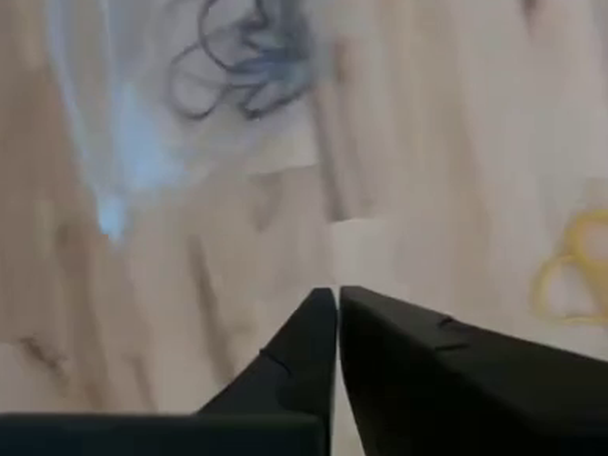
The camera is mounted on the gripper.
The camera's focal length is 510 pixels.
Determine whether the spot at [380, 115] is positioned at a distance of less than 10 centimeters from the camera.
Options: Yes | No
No
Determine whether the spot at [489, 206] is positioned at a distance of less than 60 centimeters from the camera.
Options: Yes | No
Yes
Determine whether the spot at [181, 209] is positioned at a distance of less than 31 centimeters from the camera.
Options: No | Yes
Yes
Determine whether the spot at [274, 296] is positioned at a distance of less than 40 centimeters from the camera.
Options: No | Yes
Yes
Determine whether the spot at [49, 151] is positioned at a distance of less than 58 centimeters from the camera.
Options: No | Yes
Yes
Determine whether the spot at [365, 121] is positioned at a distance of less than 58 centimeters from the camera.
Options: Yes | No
Yes
